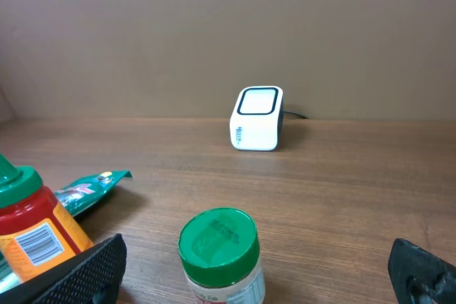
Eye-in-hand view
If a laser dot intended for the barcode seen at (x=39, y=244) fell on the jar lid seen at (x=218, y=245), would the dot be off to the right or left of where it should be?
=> right
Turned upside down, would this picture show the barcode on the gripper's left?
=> no
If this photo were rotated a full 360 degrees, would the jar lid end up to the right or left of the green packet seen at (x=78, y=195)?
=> right
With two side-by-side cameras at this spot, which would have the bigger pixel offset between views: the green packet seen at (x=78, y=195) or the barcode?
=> the barcode
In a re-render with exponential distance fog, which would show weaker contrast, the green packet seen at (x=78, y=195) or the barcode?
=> the green packet
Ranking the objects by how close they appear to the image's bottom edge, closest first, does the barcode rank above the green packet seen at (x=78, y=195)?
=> yes
